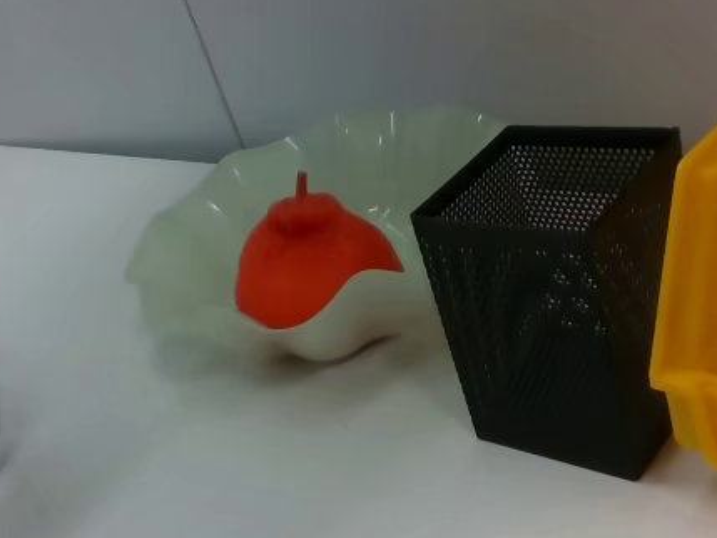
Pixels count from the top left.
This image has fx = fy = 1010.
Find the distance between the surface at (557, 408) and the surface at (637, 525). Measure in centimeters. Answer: About 4.9 centimeters, straight-line.
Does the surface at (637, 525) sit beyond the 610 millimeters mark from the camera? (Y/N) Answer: N.
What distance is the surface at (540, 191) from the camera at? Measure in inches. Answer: The surface at (540, 191) sits about 16.3 inches away.
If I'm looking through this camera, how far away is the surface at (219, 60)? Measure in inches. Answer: Its depth is about 28.8 inches.
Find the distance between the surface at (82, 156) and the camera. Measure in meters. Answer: I'd say 0.882 meters.
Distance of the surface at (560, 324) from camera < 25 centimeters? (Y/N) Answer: N.
